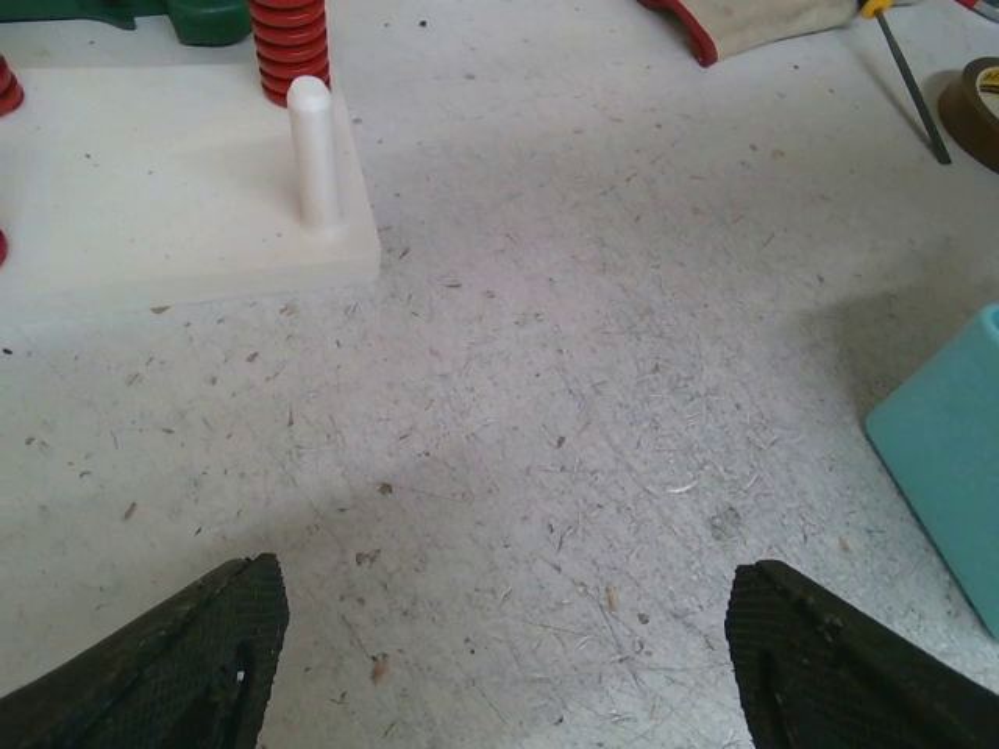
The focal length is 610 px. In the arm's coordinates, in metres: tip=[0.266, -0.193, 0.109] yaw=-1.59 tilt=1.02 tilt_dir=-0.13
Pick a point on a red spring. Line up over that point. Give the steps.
Red spring: at (291, 39)
Going straight down, the gripper lands at: (457, 674)
Offset right in the picture: about -0.082 m
Offset up in the picture: about 0.216 m
Picture right, in the arm's axes = (cos(yaw), sin(yaw)) = (cos(-1.59), sin(-1.59)) = (-0.019, -1.000)
Picture up, in the arm's axes = (-sin(yaw), cos(yaw)) = (1.000, -0.019)
Move = offset right * picture right + offset up * picture up = -0.082 * (-0.019, -1.000) + 0.216 * (1.000, -0.019) = (0.218, 0.078) m
Target = tip + move = (0.266, -0.193) + (0.218, 0.078) = (0.484, -0.115) m
Distance to move = sqrt(0.218^2 + 0.078^2) = 0.232 m
Lined up already (within 0.02 m)? 0.232 >= 0.02, so no
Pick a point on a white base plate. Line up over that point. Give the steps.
White base plate: at (156, 172)
Going straight down, the gripper lands at: (457, 674)
Offset right in the picture: about -0.130 m
Offset up in the picture: about 0.175 m
Picture right, in the arm's axes = (cos(yaw), sin(yaw)) = (cos(-1.59), sin(-1.59)) = (-0.019, -1.000)
Picture up, in the arm's axes = (-sin(yaw), cos(yaw)) = (1.000, -0.019)
Move = offset right * picture right + offset up * picture up = -0.130 * (-0.019, -1.000) + 0.175 * (1.000, -0.019) = (0.177, 0.127) m
Target = tip + move = (0.266, -0.193) + (0.177, 0.127) = (0.443, -0.066) m
Distance to move = sqrt(0.177^2 + 0.127^2) = 0.218 m
Lined up already (within 0.02 m)? 0.218 >= 0.02, so no
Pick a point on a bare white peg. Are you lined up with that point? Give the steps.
Bare white peg: at (312, 149)
Going straight down, the gripper lands at: (457, 674)
Offset right in the picture: about -0.061 m
Offset up in the picture: about 0.146 m
Picture right, in the arm's axes = (cos(yaw), sin(yaw)) = (cos(-1.59), sin(-1.59)) = (-0.019, -1.000)
Picture up, in the arm's axes = (-sin(yaw), cos(yaw)) = (1.000, -0.019)
Move = offset right * picture right + offset up * picture up = -0.061 * (-0.019, -1.000) + 0.146 * (1.000, -0.019) = (0.147, 0.058) m
Target = tip + move = (0.266, -0.193) + (0.147, 0.058) = (0.413, -0.135) m
Distance to move = sqrt(0.147^2 + 0.058^2) = 0.158 m
Lined up (within 0.02 m)? 0.158 >= 0.02, so no
